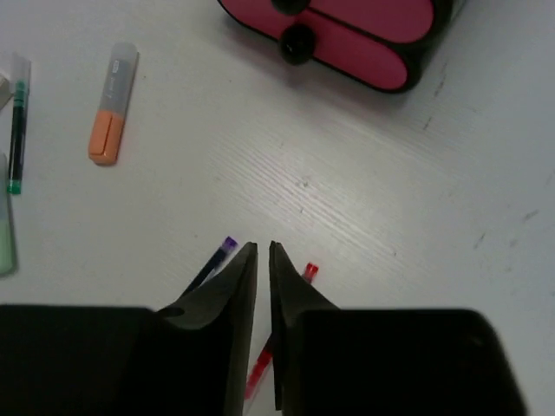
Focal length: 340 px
- The orange marker seen at (102, 145) — how wide is it in reality (centimetres)? Answer in JSON.
- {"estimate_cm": 2.3}
- Any idea how far the red pen seen at (258, 370) is from the orange marker seen at (102, 145) (centimetres)? Answer in JSON.
- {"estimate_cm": 23.1}
